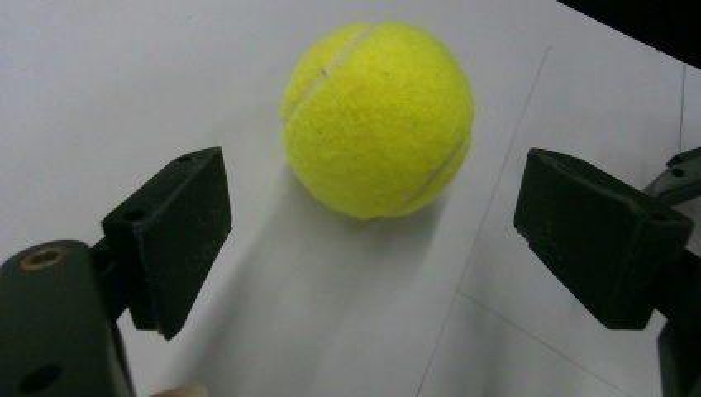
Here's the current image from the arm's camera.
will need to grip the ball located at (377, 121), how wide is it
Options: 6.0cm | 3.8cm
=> 6.0cm
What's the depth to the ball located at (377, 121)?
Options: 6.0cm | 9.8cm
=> 9.8cm
